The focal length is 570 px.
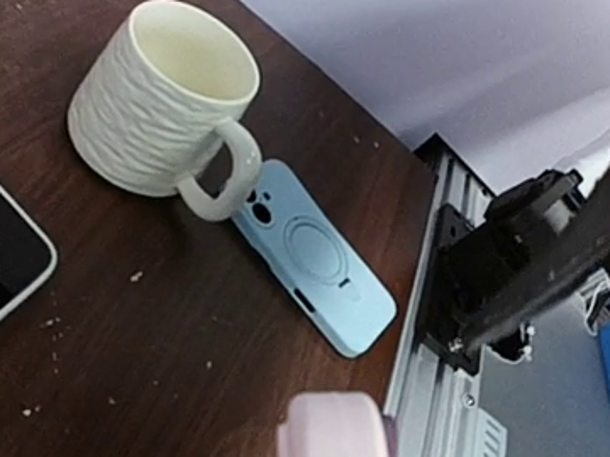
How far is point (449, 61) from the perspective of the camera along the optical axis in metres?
0.613

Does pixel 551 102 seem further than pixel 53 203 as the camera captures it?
Yes

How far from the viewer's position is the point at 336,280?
15.81 inches

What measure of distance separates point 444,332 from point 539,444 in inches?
5.73

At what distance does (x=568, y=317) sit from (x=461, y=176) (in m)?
0.220

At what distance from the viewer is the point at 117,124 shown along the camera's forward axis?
0.309m

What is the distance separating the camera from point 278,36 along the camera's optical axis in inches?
22.98

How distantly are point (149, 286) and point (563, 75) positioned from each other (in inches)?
20.08

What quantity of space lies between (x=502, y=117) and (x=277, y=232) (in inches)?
14.90

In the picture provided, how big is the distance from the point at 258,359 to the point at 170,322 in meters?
0.059

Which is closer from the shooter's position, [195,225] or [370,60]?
[195,225]

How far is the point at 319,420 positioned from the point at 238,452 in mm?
242

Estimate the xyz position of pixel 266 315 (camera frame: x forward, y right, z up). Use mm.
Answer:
(359, -24, -55)

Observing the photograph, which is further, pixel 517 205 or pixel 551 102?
pixel 551 102

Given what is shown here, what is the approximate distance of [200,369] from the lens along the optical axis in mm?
306

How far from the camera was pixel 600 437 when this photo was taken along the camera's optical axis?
541mm

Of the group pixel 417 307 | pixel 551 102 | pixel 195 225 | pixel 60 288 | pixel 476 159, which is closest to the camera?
pixel 60 288

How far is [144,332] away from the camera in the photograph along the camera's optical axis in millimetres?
297

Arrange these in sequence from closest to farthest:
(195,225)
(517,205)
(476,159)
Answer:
(195,225) → (517,205) → (476,159)

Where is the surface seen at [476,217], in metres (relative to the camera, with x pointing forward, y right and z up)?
(0.638, 0.198, 0.014)

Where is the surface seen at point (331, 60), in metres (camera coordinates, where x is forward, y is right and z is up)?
(0.634, 0.028, 0.193)

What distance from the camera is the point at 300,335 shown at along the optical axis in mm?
367

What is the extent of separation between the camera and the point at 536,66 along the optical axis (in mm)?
590
